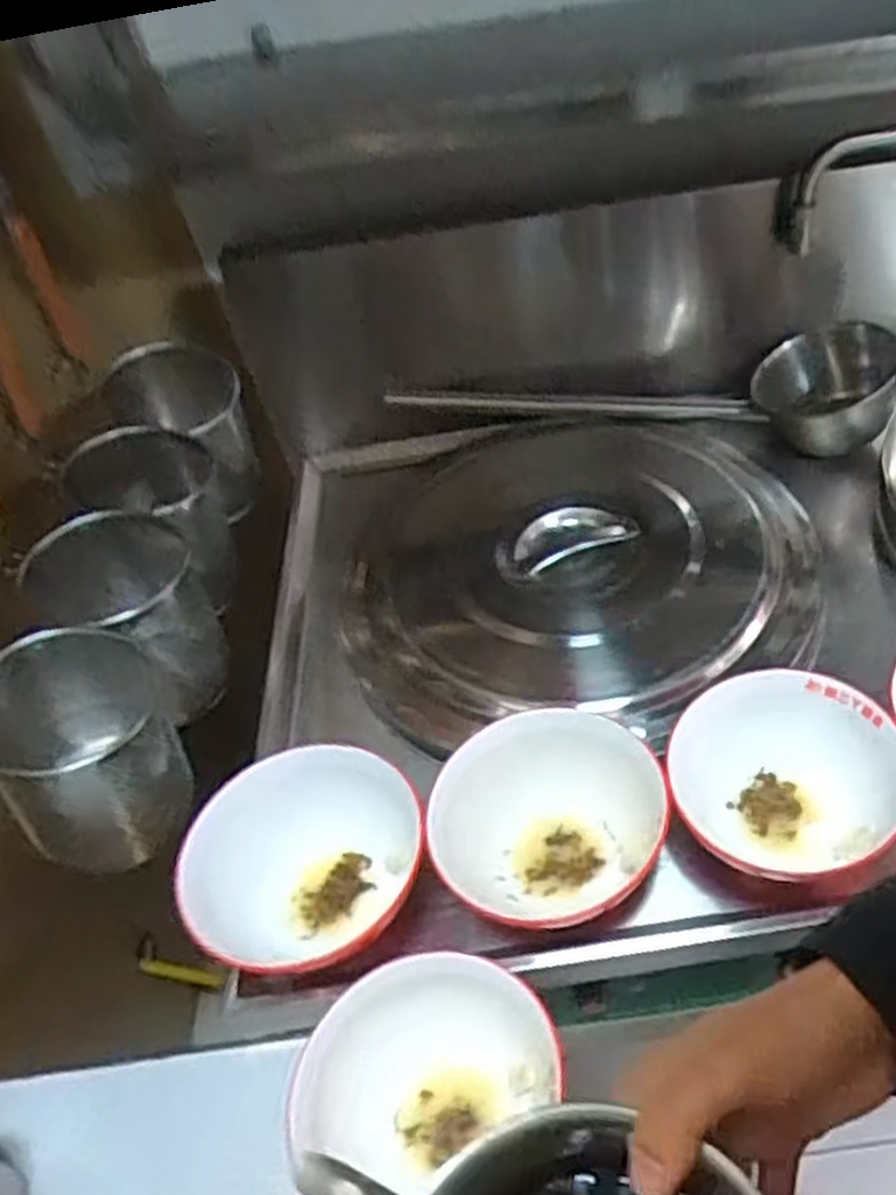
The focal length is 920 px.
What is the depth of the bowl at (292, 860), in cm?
69.1
